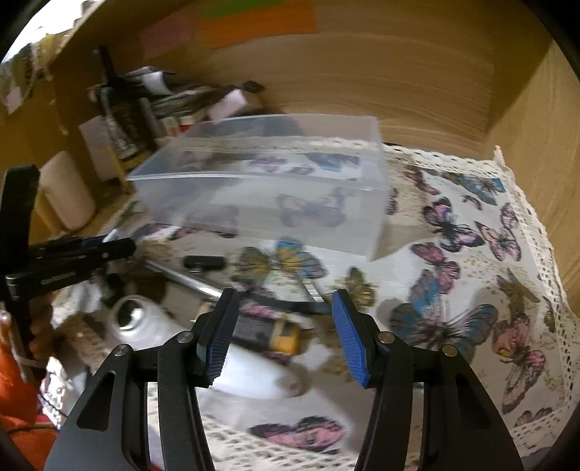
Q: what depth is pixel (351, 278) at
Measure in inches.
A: That's 6.7 in.
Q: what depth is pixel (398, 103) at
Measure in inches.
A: That's 11.4 in.
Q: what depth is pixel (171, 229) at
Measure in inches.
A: That's 9.4 in.
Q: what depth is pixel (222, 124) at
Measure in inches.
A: That's 11.4 in.
